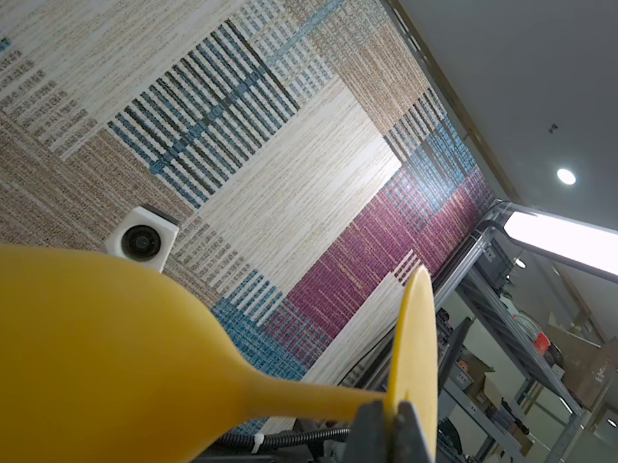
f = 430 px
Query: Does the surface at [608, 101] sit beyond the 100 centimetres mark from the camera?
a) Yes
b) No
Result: a
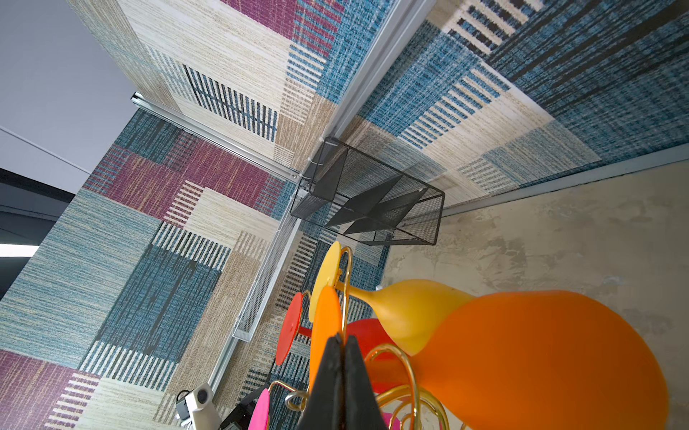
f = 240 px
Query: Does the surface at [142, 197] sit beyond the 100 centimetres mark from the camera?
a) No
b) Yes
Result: a
